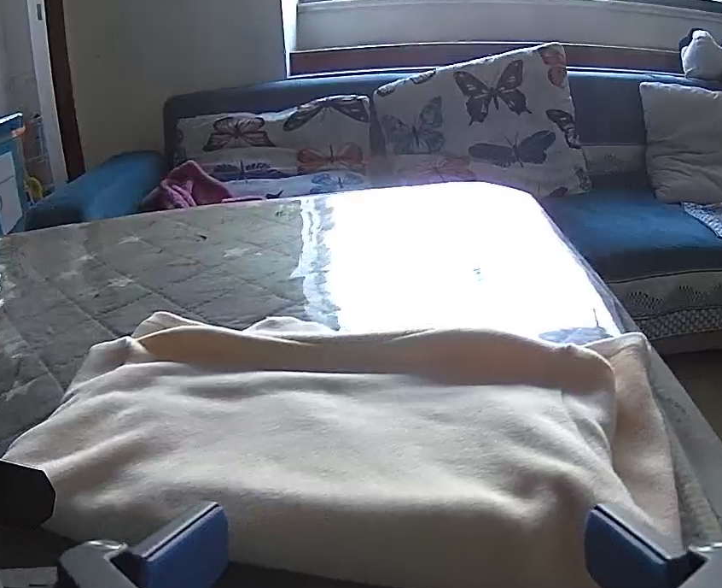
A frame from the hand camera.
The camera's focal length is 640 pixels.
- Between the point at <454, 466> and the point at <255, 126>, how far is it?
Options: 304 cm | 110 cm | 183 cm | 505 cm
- 183 cm
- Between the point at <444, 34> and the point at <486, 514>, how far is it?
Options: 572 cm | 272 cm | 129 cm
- 272 cm
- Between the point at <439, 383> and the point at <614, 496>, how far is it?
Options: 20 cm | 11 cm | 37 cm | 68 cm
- 11 cm
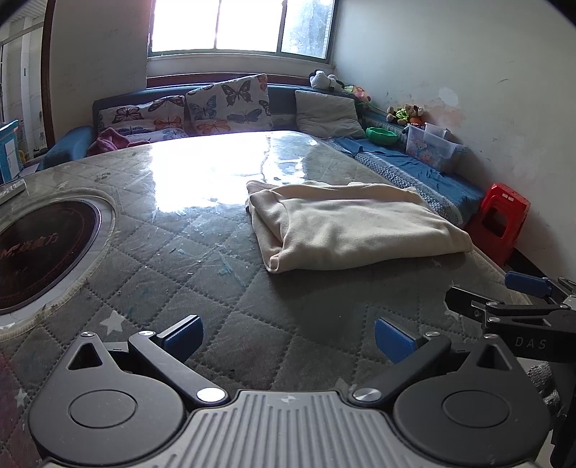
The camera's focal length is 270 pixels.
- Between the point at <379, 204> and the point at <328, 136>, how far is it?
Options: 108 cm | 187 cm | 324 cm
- 187 cm
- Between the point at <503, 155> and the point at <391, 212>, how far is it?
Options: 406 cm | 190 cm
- 190 cm
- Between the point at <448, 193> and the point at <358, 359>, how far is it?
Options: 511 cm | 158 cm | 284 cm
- 158 cm
